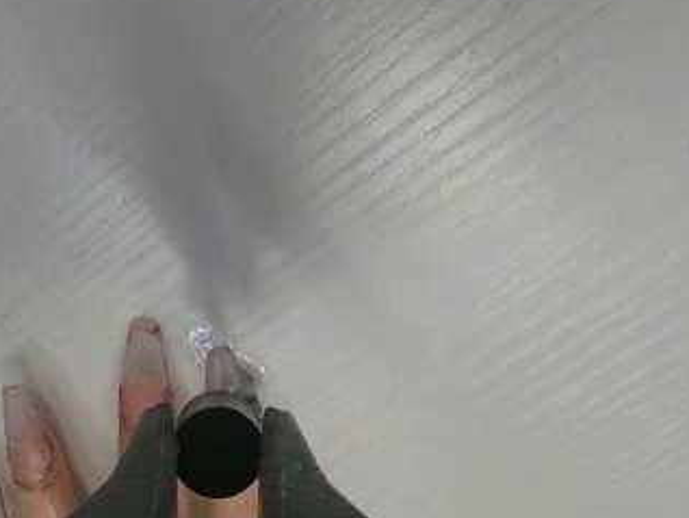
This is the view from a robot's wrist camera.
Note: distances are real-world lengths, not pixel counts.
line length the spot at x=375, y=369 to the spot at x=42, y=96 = 9 cm.
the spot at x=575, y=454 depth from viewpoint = 20 cm.
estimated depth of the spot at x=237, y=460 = 13 cm.
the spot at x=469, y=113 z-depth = 16 cm.
